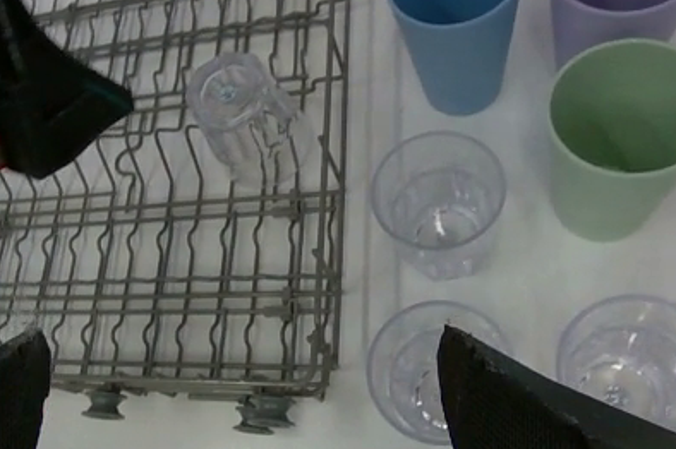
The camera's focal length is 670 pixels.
If the image were spun a whole turn in its own plane, would the light green cup @ (635, 120) lie to the right or left of the blue cup @ (455, 0)?
Right.

Would light from a torch held at the blue cup @ (455, 0) have to travel right or left across the picture to reach the light green cup @ (635, 120)?
Right.

If the photo were a map with north at the top, would the light green cup @ (635, 120) be south of the blue cup @ (455, 0)?
Yes.

